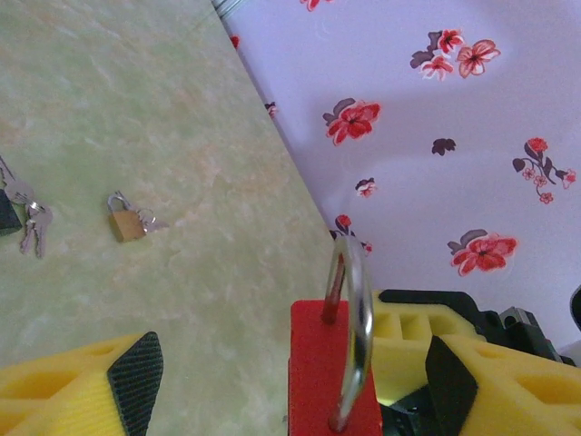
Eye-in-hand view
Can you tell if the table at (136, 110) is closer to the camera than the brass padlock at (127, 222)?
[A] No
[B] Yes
A

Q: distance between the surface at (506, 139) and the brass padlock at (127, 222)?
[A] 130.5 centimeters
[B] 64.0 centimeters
B

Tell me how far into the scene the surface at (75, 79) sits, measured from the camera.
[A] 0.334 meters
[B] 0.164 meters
A

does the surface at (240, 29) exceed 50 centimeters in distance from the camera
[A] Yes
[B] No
A

